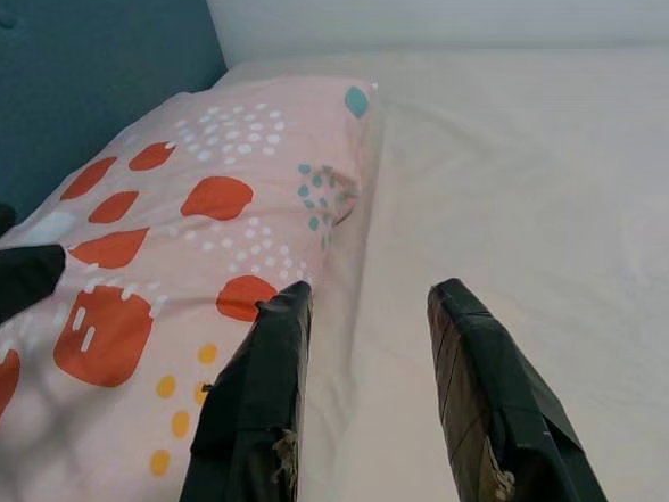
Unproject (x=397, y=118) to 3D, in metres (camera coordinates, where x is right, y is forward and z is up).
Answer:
(0.094, 0.686, 0.197)

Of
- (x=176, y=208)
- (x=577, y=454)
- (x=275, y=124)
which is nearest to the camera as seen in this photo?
(x=577, y=454)

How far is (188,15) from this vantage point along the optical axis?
2.631 feet

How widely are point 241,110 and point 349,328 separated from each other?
25.5 centimetres

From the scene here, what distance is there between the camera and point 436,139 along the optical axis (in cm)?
63.6

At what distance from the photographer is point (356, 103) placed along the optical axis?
1.779 feet

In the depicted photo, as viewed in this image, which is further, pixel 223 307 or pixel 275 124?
pixel 275 124

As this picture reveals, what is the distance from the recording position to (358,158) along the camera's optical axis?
1.703 ft

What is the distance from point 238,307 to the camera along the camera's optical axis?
34.7 cm

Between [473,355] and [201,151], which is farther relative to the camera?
[201,151]

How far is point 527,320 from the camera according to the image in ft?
1.39

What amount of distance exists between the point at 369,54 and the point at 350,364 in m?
0.64

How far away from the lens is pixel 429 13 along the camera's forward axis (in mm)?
809

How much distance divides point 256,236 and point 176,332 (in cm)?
10.4

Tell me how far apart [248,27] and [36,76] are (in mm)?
454

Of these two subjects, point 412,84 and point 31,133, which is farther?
point 412,84

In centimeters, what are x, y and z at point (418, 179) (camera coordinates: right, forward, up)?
(10.5, 58.1, 9.0)

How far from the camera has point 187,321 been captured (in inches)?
12.80

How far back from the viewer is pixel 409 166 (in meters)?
0.60

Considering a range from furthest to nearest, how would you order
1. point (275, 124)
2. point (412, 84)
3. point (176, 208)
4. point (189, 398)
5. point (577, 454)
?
point (412, 84) → point (275, 124) → point (176, 208) → point (189, 398) → point (577, 454)

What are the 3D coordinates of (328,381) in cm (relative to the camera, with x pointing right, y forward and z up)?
(-0.6, 40.7, -11.5)

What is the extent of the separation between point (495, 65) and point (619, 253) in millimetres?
448
